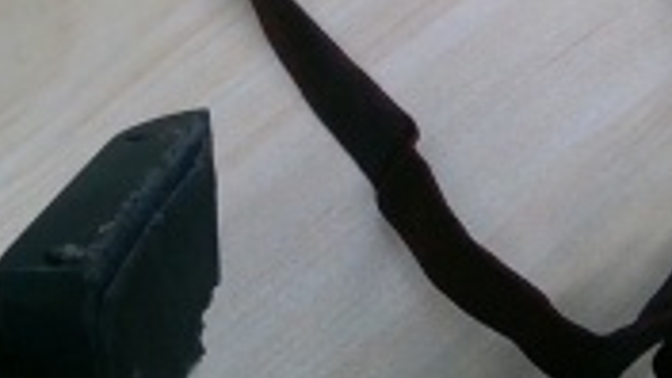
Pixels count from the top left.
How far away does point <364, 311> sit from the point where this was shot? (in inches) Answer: Its depth is about 5.9 inches.
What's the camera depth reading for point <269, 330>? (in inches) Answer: I'd say 5.9 inches.
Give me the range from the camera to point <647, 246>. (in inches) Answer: Looks like 5.8 inches.
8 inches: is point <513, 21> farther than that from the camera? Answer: No
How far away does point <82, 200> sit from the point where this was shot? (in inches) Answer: Roughly 3.2 inches from the viewpoint.
